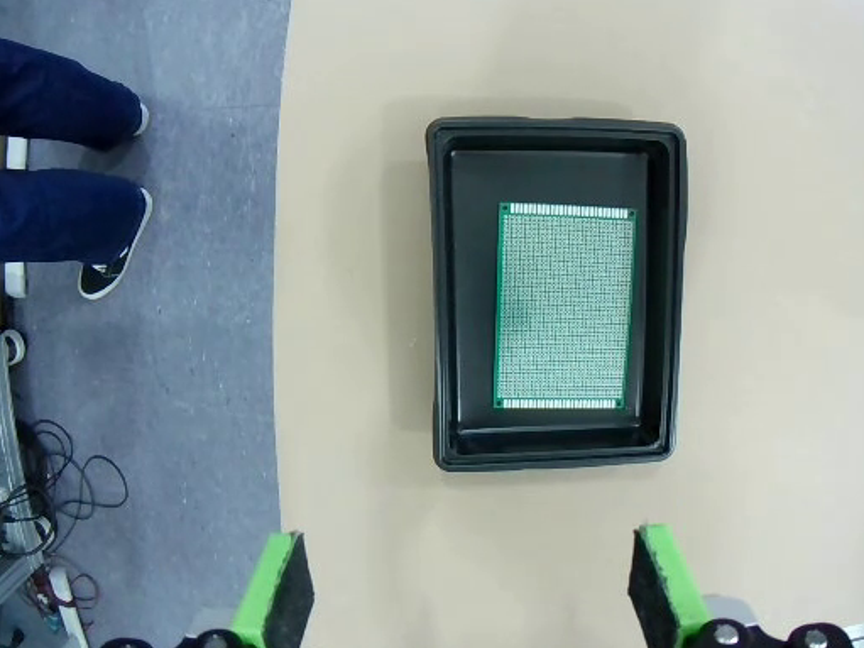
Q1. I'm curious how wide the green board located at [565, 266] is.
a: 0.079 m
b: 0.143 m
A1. a: 0.079 m

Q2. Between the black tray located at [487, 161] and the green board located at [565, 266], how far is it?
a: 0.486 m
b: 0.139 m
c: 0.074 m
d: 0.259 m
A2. c: 0.074 m

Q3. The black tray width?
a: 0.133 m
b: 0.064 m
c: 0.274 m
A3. a: 0.133 m

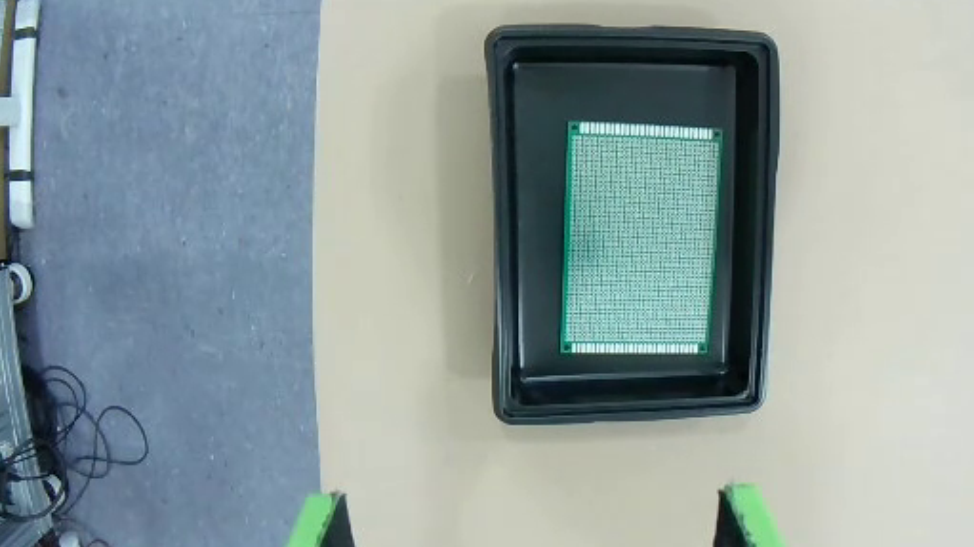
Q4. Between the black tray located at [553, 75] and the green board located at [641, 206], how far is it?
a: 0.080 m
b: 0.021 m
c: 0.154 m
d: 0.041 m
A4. a: 0.080 m

